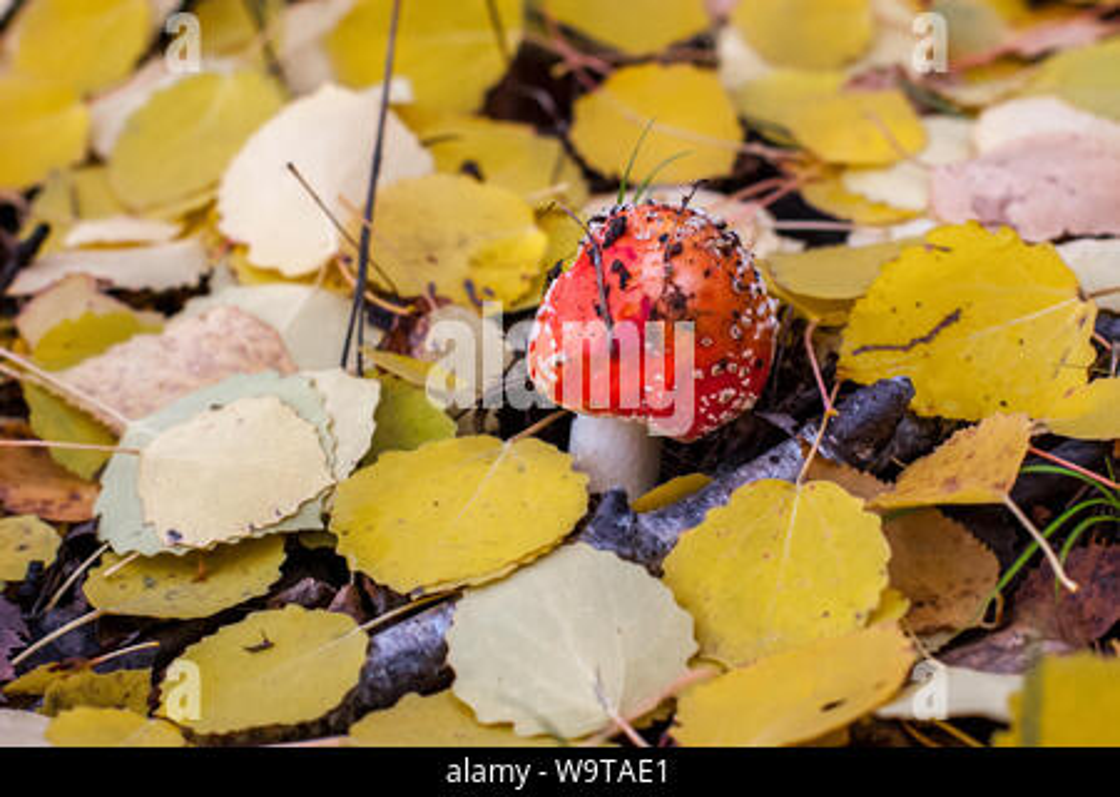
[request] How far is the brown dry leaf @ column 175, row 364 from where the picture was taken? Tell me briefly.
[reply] Close to 0.376 metres.
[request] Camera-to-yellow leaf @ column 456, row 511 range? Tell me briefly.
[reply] Its depth is about 0.318 metres.
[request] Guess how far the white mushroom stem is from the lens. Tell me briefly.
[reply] That's 0.339 metres.
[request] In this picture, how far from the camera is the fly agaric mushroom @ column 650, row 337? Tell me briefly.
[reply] Approximately 0.303 metres.
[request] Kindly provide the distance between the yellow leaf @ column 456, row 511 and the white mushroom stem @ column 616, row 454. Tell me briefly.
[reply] Roughly 0.041 metres.
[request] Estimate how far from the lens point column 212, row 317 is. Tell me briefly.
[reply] That's 0.384 metres.
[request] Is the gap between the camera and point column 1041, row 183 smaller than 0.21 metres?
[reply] No.
